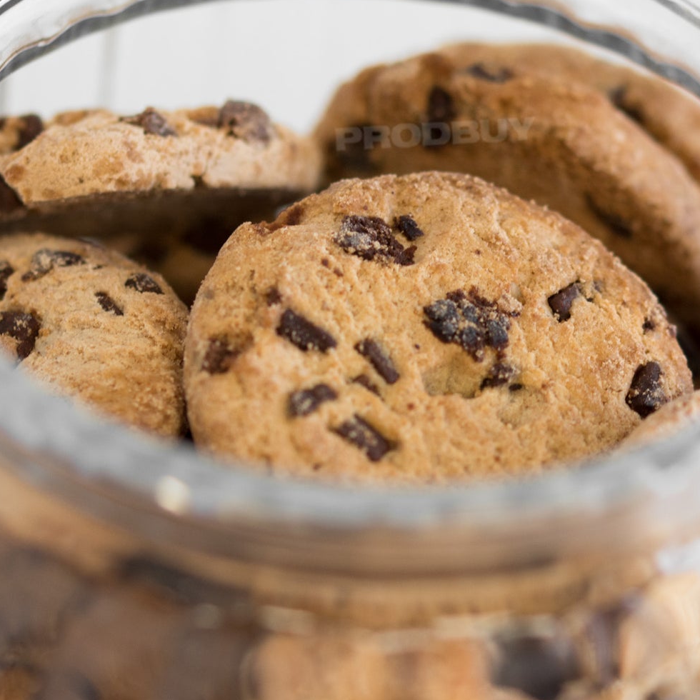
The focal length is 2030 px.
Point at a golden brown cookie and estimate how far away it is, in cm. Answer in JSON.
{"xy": [424, 337], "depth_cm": 23.5}
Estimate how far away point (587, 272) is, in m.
0.248
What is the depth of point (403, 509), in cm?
18.7
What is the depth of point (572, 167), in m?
0.273
